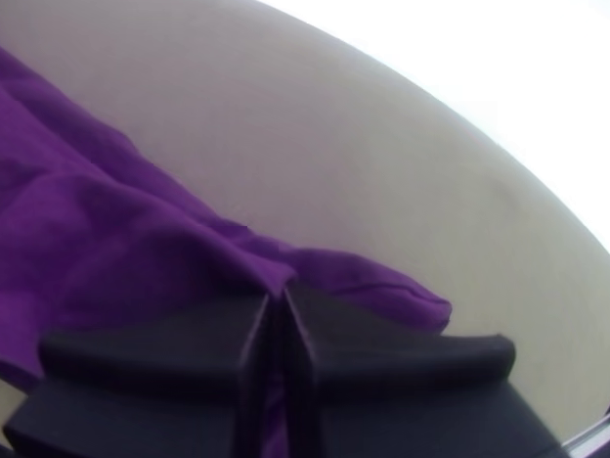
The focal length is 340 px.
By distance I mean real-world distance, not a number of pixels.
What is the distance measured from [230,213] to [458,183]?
15.7 cm

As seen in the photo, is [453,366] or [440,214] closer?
[453,366]

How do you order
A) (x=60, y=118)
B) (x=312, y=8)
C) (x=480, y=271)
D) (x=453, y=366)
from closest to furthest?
1. (x=453, y=366)
2. (x=60, y=118)
3. (x=480, y=271)
4. (x=312, y=8)

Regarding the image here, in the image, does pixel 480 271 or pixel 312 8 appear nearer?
pixel 480 271

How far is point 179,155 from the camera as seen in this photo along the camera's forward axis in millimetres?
194

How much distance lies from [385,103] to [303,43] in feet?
0.262

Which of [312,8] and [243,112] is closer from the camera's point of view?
[243,112]

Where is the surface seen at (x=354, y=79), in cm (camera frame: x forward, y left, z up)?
(23.0, -3.8, 10.9)

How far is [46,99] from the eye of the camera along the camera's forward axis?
15.9 cm

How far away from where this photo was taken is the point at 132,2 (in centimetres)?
22.6

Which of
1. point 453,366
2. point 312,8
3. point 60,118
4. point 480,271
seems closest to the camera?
point 453,366

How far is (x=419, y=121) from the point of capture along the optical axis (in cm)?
22.8

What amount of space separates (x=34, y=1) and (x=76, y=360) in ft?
1.377

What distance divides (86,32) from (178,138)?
0.158 metres

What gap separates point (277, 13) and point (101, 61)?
5.98 inches

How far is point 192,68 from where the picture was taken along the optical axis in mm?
213

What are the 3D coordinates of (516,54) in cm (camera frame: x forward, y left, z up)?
(25.9, -22.2, 17.0)

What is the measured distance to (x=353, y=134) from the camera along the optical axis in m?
0.216

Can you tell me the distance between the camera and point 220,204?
0.190 m

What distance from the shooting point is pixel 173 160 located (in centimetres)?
19.2

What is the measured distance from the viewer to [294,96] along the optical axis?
218 millimetres

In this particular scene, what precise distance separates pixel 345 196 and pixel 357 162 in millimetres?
25

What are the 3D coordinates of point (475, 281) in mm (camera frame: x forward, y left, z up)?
(201, -113, -36)
